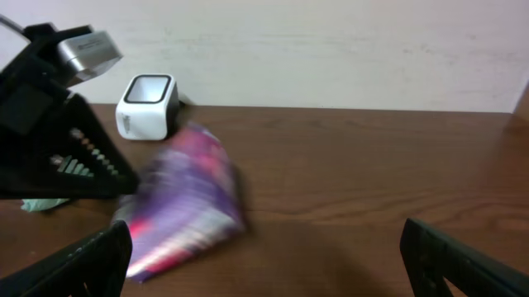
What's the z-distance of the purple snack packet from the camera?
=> 234 mm.
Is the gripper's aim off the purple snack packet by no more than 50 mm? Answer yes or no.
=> No.
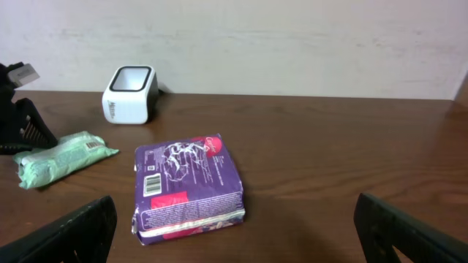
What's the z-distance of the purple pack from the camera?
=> 239 mm.
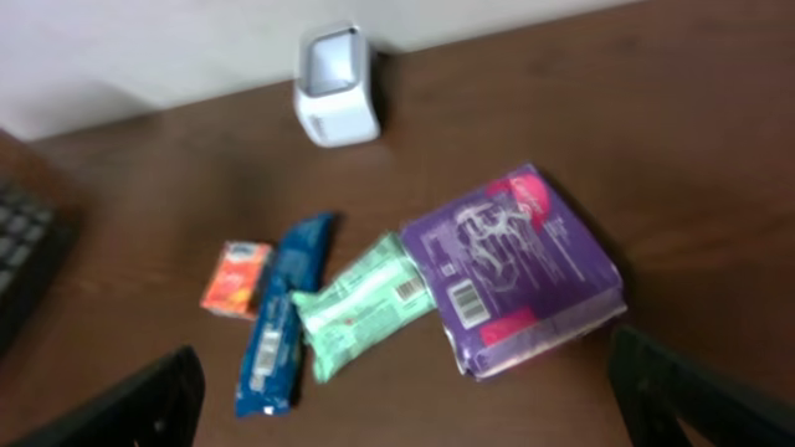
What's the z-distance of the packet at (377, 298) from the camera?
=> 330 mm.
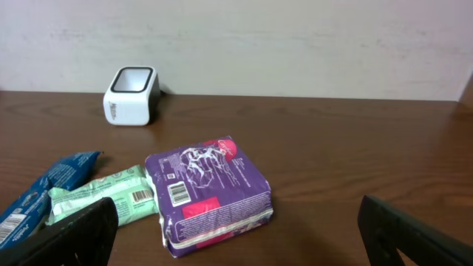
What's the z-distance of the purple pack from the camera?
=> 251 mm.
